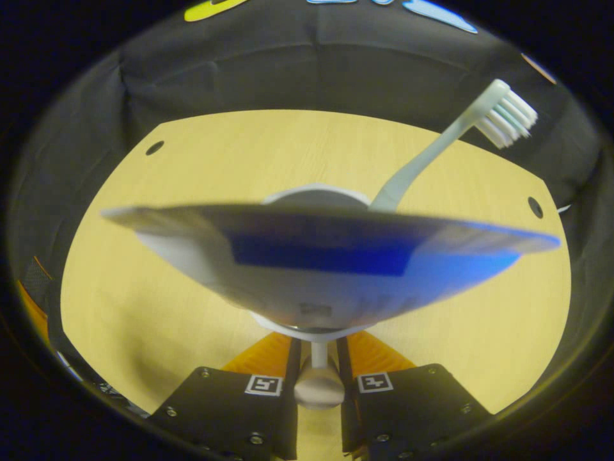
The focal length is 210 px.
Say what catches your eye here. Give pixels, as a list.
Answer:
- pale green toothbrush (418, 166)
- toothpaste tube (322, 262)

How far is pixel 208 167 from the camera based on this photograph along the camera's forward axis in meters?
0.291

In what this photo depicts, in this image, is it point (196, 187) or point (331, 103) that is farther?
point (331, 103)

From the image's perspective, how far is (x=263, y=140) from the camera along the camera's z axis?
0.312 metres

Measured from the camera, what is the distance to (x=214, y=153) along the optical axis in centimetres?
30.9

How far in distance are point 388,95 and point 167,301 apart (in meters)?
0.592

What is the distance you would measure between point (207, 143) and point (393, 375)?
43.7cm

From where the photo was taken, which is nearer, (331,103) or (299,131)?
(299,131)

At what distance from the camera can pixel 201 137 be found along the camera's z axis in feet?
1.135

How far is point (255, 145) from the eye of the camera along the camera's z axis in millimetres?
307

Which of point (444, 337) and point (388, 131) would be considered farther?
point (388, 131)

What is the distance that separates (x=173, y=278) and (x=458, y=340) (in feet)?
1.103

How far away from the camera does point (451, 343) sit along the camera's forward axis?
5.68 inches

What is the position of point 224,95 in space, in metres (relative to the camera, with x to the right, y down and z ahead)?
(-0.247, -0.452, 0.442)

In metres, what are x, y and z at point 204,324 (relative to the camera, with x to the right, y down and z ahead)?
(-0.111, 0.112, 0.179)

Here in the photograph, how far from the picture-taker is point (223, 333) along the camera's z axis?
174 millimetres

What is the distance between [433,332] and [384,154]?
277 mm

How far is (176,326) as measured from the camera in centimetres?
17.6
